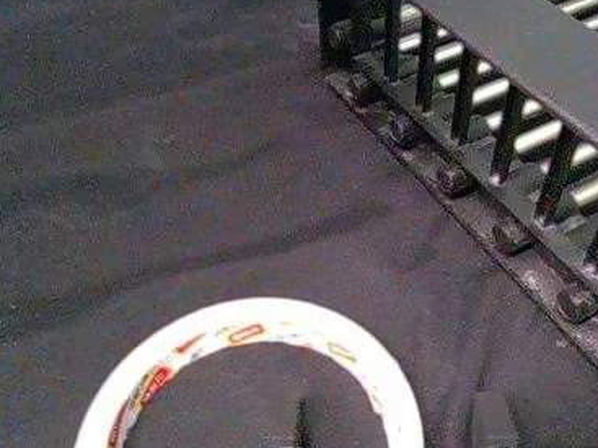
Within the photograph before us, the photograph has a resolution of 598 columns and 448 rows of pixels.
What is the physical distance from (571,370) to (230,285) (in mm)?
112

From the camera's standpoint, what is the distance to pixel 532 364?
0.188 metres

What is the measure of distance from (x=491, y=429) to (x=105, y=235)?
15.0 centimetres

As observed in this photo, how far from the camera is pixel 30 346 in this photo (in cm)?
20.9

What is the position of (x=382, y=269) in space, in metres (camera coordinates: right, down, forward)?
(0.028, 0.016, 0.217)

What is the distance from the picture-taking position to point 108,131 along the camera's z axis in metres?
0.281

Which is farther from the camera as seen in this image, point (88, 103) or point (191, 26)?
point (191, 26)

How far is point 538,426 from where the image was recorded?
0.175m

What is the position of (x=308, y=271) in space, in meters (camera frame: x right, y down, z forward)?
(0.004, 0.016, 0.220)

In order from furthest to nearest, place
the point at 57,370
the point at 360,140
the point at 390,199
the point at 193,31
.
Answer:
1. the point at 193,31
2. the point at 360,140
3. the point at 390,199
4. the point at 57,370

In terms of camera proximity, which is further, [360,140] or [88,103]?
[88,103]

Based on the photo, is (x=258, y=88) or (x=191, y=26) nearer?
(x=258, y=88)

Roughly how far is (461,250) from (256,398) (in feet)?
0.284

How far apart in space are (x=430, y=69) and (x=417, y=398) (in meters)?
0.115

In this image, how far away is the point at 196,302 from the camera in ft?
0.705

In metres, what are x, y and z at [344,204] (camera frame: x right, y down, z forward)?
(0.017, -0.007, 0.240)

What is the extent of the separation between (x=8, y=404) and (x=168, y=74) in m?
0.168

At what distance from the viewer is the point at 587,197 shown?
21.5 cm

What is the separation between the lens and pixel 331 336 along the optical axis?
0.191 meters

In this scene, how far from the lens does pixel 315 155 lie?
0.260m

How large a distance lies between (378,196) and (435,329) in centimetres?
6.2

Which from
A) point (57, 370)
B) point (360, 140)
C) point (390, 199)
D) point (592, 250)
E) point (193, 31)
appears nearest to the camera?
point (592, 250)

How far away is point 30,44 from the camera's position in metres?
0.335
